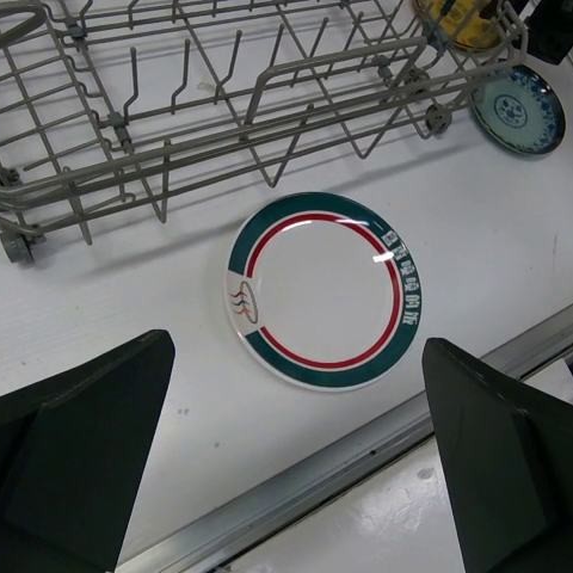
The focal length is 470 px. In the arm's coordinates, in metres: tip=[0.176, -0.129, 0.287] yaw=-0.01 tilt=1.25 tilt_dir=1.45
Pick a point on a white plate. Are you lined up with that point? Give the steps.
White plate: at (326, 303)
Spot straight below the gripper: (208, 415)
Error right in the picture: about 0.104 m
Error up in the picture: about 0.109 m
Picture right, in the arm's axes = (cos(yaw), sin(yaw)) = (cos(-0.01), sin(-0.01)) = (1.000, -0.010)
Picture up, in the arm's axes = (-sin(yaw), cos(yaw)) = (0.010, 1.000)
Move = error right * picture right + error up * picture up = 0.104 * (1.000, -0.010) + 0.109 * (0.010, 1.000) = (0.105, 0.108) m
Target = tip + move = (0.176, -0.129) + (0.105, 0.108) = (0.281, -0.021) m
Length of the move = sqrt(0.105^2 + 0.108^2) = 0.151 m
Lined up (within 0.02 m)? 0.151 >= 0.02, so no
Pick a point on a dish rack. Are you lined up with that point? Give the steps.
Dish rack: at (81, 112)
Spot straight below the gripper: (208, 415)
Error right in the picture: about -0.135 m
Error up in the picture: about 0.251 m
Picture right, in the arm's axes = (cos(yaw), sin(yaw)) = (cos(-0.01), sin(-0.01)) = (1.000, -0.010)
Picture up, in the arm's axes = (-sin(yaw), cos(yaw)) = (0.010, 1.000)
Move = error right * picture right + error up * picture up = -0.135 * (1.000, -0.010) + 0.251 * (0.010, 1.000) = (-0.132, 0.252) m
Target = tip + move = (0.176, -0.129) + (-0.132, 0.252) = (0.044, 0.123) m
Length of the move = sqrt((-0.132)^2 + 0.252^2) = 0.284 m
Lined up (within 0.02 m)? 0.284 >= 0.02, so no
